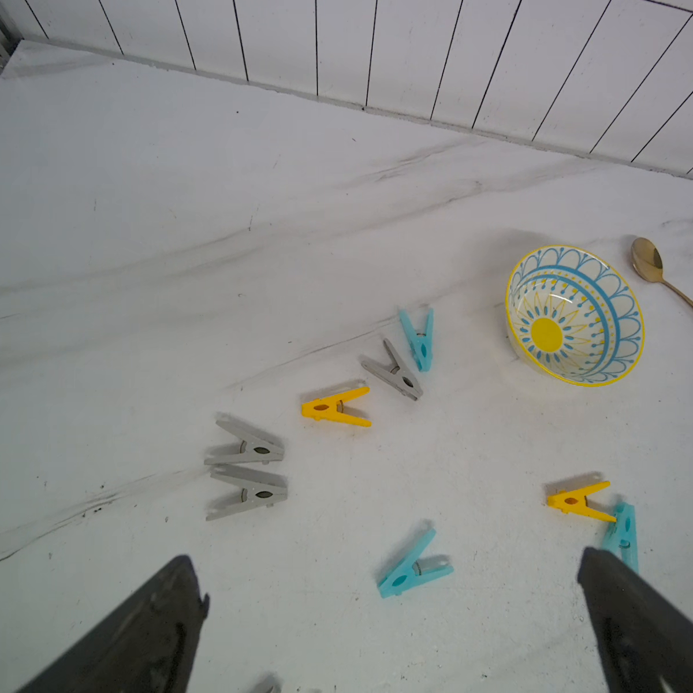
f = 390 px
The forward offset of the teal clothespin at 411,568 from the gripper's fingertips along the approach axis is 12.1cm.
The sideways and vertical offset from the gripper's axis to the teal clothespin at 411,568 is 2.4cm right and 17.2cm down.
